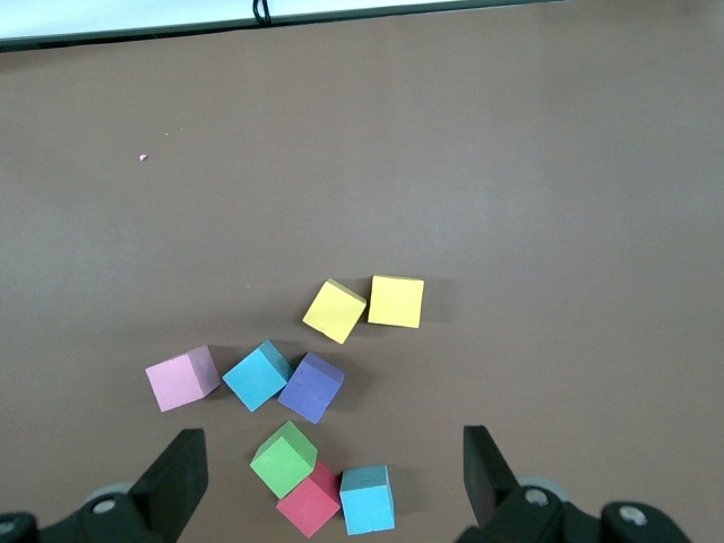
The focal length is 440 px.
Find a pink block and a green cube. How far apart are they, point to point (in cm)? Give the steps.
Pink block: pixel (182, 379), depth ≈ 54.8 cm
Green cube: pixel (285, 458), depth ≈ 55.7 cm
Offset across the image ≈ 16.4 cm
Depth offset = 55.7 - 54.8 = 0.9 cm
Distance = √(offset across the image² + depth offset²) = √(16.4² + 0.9²) = 16.4 cm
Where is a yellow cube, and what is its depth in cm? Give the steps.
Pixel: (333, 316)
Opposite edges: (322, 332), (348, 289)
Size in the image = √((348 - 322)² + (332 - 289)²) = 50 px
True size ≈ 6.2 cm
Depth = focal length × true size / size in the image = 440 × 6.2 / 50 = 54.6 cm
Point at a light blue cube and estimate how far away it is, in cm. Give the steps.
Pixel: (263, 373)
Opposite edges: (236, 394), (282, 357)
Size in the image = √((282 - 236)² + (394 - 357)²) = 59 px
True size ≈ 7.4 cm
Depth = focal length × true size / size in the image = 440 × 7.4 / 59 = 55.2 cm
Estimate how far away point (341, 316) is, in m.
0.55
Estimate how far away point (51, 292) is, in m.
0.62
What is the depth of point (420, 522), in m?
0.61
